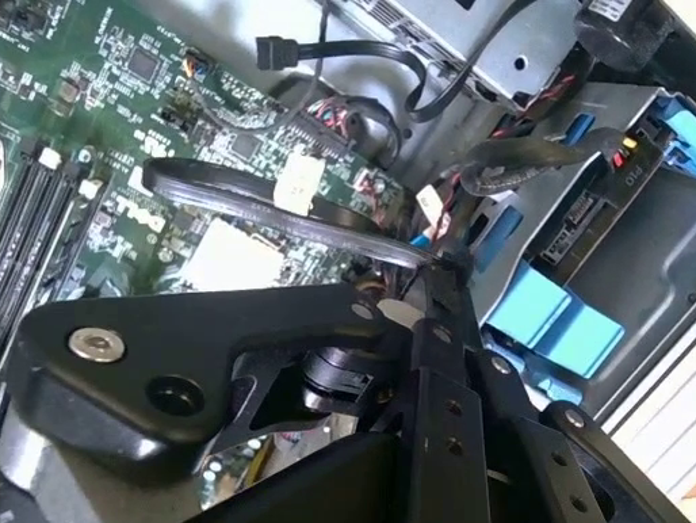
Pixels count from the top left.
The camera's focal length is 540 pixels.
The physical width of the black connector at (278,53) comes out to 2cm.
